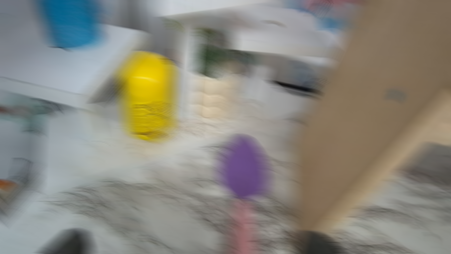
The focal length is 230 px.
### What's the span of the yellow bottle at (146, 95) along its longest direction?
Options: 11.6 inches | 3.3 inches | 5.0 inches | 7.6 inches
5.0 inches

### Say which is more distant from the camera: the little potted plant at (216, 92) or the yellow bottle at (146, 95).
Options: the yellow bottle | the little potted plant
the little potted plant

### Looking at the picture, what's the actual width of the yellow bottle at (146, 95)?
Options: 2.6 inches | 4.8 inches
2.6 inches

